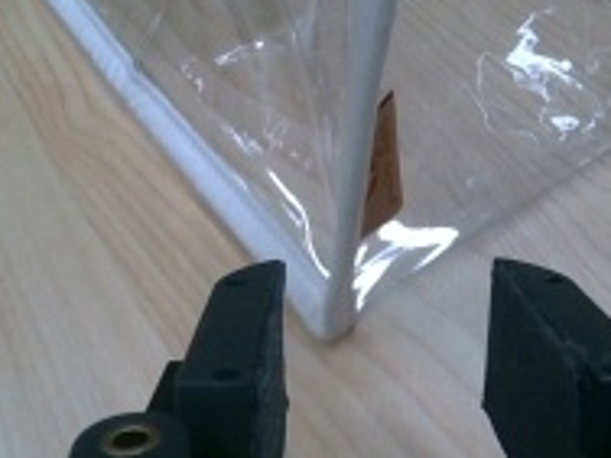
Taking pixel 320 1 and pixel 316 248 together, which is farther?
pixel 320 1

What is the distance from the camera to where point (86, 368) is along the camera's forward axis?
0.573 feet

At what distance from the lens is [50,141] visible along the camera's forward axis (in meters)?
0.220

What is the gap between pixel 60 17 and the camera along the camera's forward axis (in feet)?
0.830

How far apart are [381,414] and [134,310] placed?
0.226 feet

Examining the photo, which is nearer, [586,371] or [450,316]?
[586,371]

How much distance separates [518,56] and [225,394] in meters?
0.188

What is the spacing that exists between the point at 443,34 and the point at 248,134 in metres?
0.075

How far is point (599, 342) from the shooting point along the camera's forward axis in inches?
2.95

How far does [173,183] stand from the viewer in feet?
0.677

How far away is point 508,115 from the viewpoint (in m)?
0.213

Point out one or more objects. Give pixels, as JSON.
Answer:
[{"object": "clear bag", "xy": [420, 56]}]

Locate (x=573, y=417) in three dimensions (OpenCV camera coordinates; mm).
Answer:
(28, 20, 72)

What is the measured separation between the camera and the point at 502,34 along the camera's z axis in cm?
23.3

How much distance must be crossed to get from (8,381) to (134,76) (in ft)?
0.350

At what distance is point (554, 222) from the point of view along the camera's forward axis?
190mm

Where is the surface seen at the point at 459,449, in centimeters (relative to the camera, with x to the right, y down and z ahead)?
(3.5, 5.0, 15.6)

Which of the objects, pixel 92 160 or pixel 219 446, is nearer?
pixel 219 446
